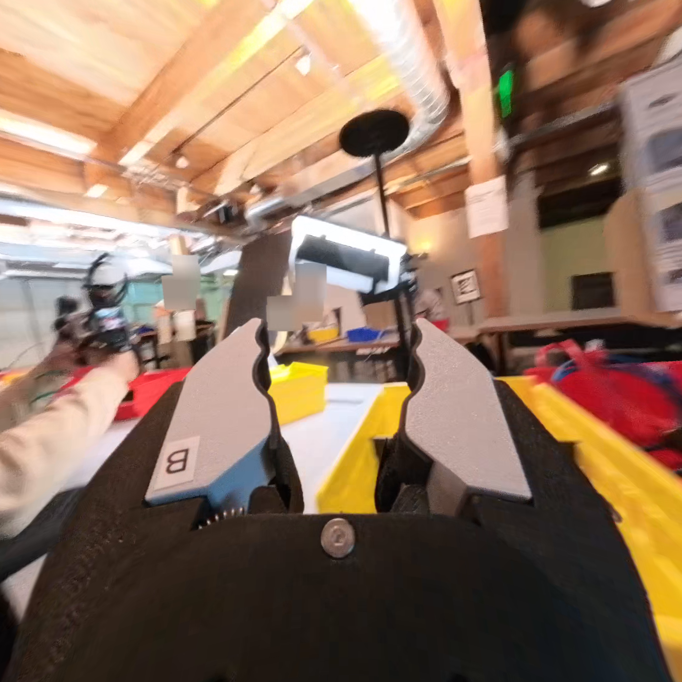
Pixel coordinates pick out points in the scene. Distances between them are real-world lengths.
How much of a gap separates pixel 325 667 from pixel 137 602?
0.094 feet

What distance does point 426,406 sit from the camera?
79 millimetres

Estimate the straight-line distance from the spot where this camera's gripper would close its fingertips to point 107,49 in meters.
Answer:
3.85

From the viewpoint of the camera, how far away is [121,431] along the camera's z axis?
765mm

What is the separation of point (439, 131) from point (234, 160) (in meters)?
2.81

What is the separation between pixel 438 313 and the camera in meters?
2.68

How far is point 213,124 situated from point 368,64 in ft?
6.22

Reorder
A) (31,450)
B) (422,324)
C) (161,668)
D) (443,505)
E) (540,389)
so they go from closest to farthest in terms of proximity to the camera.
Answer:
(161,668) → (443,505) → (422,324) → (540,389) → (31,450)

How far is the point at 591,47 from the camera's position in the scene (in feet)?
9.53

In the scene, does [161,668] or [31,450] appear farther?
[31,450]

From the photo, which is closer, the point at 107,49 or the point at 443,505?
the point at 443,505

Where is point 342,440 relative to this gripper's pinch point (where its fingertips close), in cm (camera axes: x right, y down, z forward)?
(0.4, 19.2, 38.2)

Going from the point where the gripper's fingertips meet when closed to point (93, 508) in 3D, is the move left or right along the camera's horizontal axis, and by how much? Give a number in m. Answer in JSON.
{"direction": "left", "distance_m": 0.049}

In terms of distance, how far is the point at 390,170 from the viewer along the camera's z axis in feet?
15.13

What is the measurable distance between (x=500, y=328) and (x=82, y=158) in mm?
4235

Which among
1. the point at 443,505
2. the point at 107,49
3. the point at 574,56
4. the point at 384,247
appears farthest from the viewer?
the point at 574,56

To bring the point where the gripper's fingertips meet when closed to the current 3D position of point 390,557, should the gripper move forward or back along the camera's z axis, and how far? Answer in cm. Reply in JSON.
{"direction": "back", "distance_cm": 9.7}

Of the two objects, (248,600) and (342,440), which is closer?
(248,600)

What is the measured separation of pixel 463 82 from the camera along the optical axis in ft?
7.87

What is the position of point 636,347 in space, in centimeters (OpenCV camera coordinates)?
(147.4, 3.5, 142.8)

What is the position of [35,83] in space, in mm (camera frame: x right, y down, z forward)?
(-2772, -2334, 2595)

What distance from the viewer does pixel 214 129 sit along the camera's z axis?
3.53 m

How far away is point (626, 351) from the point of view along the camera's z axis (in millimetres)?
1479

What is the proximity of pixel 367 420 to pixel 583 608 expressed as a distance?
289 millimetres

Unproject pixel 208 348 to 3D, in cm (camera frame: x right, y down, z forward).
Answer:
(-193.7, 10.6, 417.8)

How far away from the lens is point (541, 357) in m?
0.45

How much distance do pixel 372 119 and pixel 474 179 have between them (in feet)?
5.04
